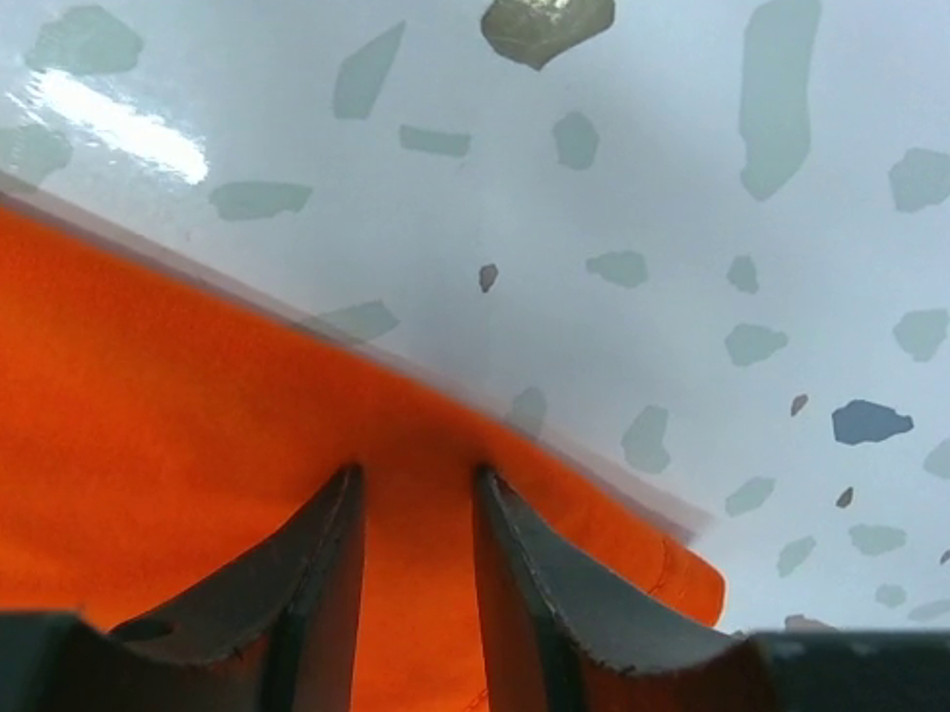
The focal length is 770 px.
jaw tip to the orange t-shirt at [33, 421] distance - 6.9 cm
